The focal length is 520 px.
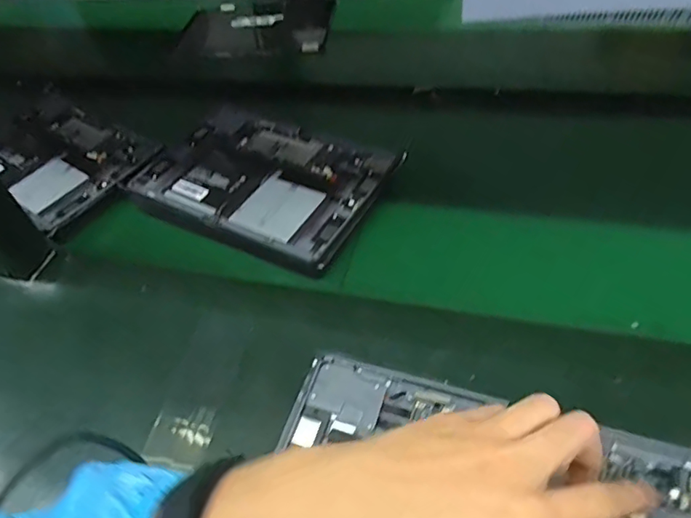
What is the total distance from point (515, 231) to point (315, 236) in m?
0.213

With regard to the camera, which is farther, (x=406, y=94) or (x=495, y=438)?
(x=406, y=94)

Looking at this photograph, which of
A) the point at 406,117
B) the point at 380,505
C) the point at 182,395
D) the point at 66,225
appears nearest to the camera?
the point at 380,505

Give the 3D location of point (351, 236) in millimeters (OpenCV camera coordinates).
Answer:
(6, -22, 510)

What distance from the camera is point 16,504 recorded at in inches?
10.31

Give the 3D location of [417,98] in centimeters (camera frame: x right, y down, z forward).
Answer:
(9.3, -20.7, 67.2)

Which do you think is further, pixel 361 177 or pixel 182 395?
pixel 361 177

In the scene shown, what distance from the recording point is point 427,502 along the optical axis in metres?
0.223

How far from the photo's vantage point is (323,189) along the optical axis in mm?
537

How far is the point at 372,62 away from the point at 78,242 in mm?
528

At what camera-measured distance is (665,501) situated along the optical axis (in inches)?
10.84

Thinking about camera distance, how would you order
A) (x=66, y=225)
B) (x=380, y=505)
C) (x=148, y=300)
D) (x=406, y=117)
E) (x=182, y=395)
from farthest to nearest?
(x=406, y=117) → (x=66, y=225) → (x=148, y=300) → (x=182, y=395) → (x=380, y=505)

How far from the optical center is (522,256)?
0.537 metres

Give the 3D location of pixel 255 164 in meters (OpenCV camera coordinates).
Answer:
(-0.099, -0.105, 0.573)

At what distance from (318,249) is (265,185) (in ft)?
0.384

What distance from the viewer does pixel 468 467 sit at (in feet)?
0.759

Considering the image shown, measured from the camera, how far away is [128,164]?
2.003 ft

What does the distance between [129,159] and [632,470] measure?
1.916 feet

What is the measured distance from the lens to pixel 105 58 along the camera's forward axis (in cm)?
93.1

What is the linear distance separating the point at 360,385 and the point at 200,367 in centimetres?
16.1

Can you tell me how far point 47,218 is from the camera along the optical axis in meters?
0.565

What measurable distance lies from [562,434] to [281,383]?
9.48 inches

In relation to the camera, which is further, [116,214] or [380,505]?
[116,214]
